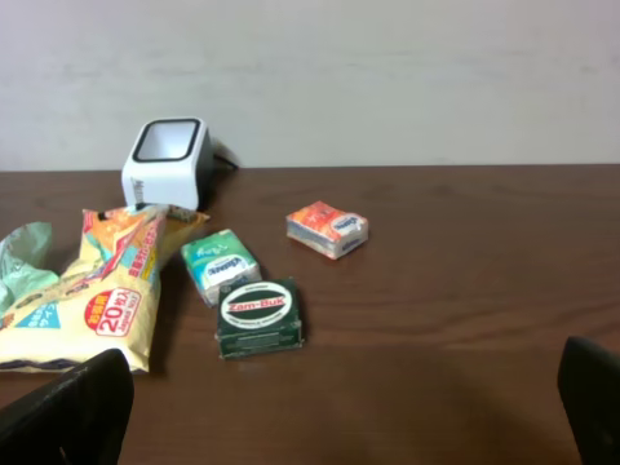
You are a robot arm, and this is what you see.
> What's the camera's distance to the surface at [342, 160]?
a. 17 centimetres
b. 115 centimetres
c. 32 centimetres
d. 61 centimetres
d
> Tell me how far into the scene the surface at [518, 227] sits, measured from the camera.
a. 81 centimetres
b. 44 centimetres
b
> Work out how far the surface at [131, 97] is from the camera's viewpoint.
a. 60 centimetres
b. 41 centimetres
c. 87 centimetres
a
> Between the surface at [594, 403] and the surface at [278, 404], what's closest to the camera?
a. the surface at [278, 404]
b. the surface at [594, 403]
b
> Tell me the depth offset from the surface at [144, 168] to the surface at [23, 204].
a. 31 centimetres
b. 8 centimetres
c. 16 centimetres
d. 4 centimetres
b
